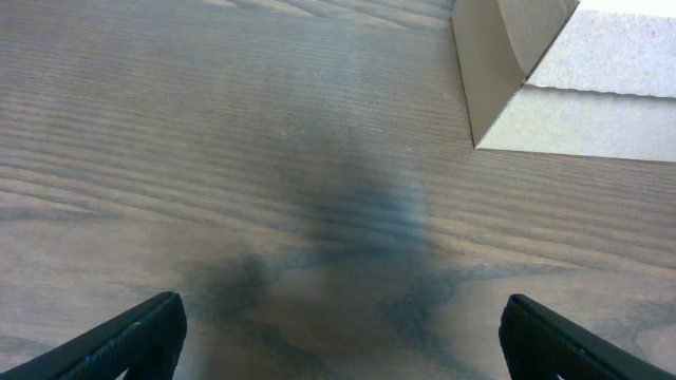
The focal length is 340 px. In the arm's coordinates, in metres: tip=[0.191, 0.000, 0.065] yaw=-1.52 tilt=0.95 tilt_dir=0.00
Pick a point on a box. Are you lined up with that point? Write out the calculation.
Box: pixel (568, 59)
Spot straight below the gripper: (324, 337)
Offset right in the picture ≈ 0.101 m
Offset up in the picture ≈ 0.107 m
Picture right, in the arm's axes = (cos(yaw), sin(yaw)) = (cos(-1.52), sin(-1.52)) = (0.051, -0.999)
Picture up, in the arm's axes = (-sin(yaw), cos(yaw)) = (0.999, 0.051)
Move = offset right × picture right + offset up × picture up = 0.101 × (0.051, -0.999) + 0.107 × (0.999, 0.051) = (0.112, -0.095) m
Target = tip + move = (0.191, 0.000) + (0.112, -0.095) = (0.303, -0.095) m
Length of the move = √(0.112² + (-0.095)²) = 0.147 m
Lined up (within 0.02 m)? 0.147 ≥ 0.02, so no
